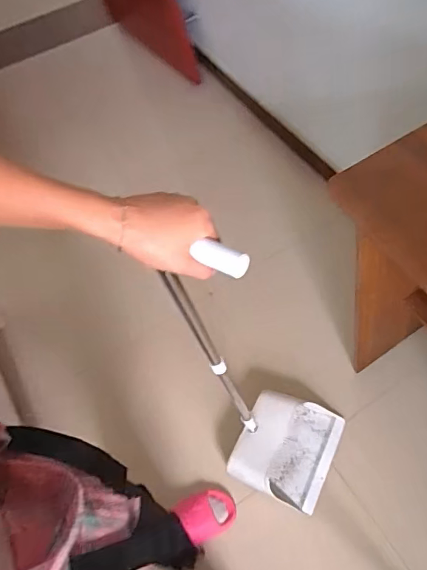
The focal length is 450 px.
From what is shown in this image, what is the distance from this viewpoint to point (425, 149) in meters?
0.663

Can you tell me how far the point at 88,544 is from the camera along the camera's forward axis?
1.400 ft

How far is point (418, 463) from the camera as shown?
98.0cm

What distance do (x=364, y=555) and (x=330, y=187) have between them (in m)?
0.842

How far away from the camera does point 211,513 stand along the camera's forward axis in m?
1.082

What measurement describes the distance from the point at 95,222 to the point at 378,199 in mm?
428

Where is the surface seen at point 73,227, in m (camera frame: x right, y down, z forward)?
(-0.104, -0.044, 0.401)

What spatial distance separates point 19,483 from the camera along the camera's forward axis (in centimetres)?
35.5

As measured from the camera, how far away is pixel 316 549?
39.65 inches

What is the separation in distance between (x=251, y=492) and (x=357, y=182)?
0.829m

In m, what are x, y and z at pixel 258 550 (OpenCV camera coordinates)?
(0.117, 0.646, 1.051)

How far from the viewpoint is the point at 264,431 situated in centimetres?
107.8

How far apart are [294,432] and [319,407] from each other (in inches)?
3.65

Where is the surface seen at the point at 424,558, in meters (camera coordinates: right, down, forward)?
(0.468, 0.613, 0.881)

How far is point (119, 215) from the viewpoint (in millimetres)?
402

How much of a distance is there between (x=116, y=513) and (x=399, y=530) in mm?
776

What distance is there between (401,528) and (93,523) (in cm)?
80.9

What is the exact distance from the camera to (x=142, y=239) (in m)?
0.408
